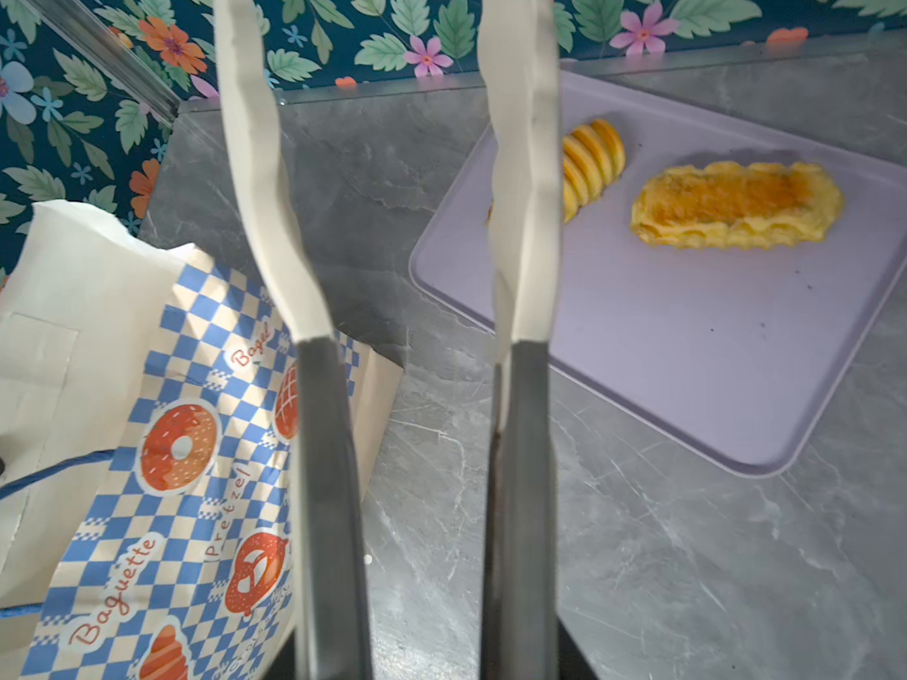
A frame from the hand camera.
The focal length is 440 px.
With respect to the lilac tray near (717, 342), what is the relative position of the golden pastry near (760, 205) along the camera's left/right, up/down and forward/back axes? 18 mm to the right; 102 mm up; 26 mm back
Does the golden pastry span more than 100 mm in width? no
